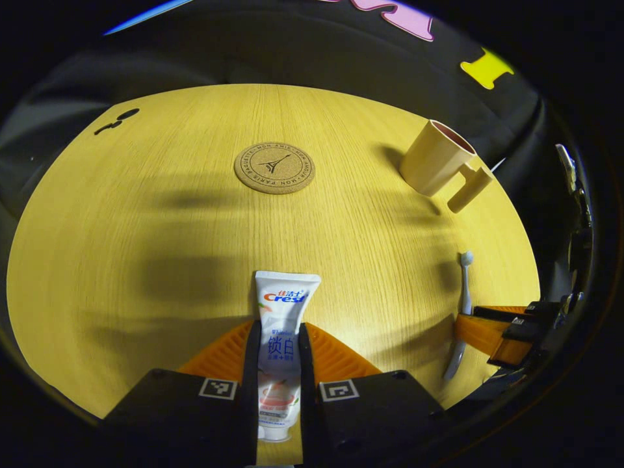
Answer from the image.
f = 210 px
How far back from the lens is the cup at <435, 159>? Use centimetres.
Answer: 21.5 centimetres, roughly.
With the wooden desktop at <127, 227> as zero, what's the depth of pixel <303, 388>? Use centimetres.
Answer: Just about -6.7 centimetres.
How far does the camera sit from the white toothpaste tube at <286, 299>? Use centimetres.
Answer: 13.7 centimetres or so.
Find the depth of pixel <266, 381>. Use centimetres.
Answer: That's 9.3 centimetres.
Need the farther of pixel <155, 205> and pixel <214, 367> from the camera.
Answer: Pixel <155, 205> is deeper.
